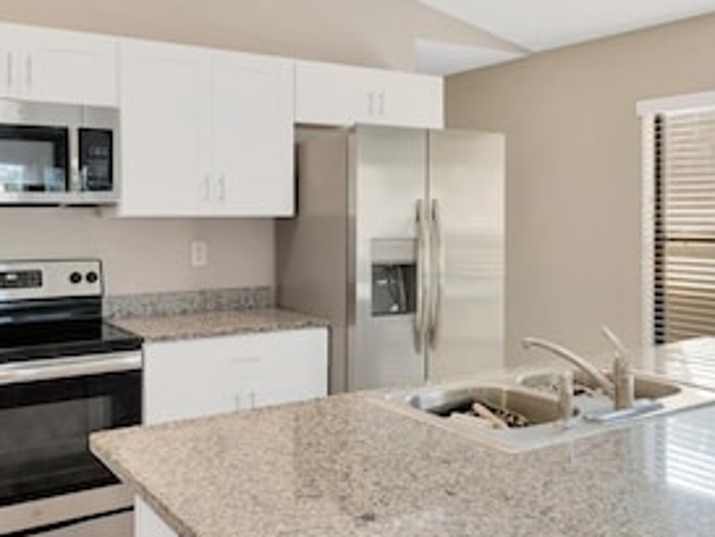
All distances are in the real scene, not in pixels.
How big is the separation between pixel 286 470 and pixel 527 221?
3.75 metres

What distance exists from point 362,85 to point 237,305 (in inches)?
49.1

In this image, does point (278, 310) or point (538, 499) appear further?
point (278, 310)

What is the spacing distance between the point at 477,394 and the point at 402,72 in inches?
101

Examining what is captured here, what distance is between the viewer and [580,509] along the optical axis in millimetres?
1271

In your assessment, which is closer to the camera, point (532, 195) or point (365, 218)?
point (365, 218)

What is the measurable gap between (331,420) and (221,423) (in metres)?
0.24

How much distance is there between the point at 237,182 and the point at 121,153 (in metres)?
0.52

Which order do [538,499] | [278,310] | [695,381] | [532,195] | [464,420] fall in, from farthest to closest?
[532,195] > [278,310] > [695,381] > [464,420] > [538,499]

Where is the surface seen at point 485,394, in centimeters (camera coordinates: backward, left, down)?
(-210, -34, 33)

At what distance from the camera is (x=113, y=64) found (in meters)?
3.17

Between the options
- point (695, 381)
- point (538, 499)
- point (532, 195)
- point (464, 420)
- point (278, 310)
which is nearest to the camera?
point (538, 499)

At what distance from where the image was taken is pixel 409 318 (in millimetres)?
3504

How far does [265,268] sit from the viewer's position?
398cm

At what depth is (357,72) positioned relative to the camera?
3.83 meters

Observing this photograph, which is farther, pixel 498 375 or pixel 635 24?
pixel 635 24

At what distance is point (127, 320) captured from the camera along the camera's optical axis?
3552mm

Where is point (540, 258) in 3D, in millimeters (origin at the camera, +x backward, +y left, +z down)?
(-4872, -1146, -75)

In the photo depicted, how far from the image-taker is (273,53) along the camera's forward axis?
12.9 ft

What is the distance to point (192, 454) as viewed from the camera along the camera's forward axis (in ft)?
5.16

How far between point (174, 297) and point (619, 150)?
2.53 metres

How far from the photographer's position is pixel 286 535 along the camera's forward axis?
118cm

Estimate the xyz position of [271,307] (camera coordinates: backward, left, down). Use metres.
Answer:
(-3.97, 0.43, 0.19)
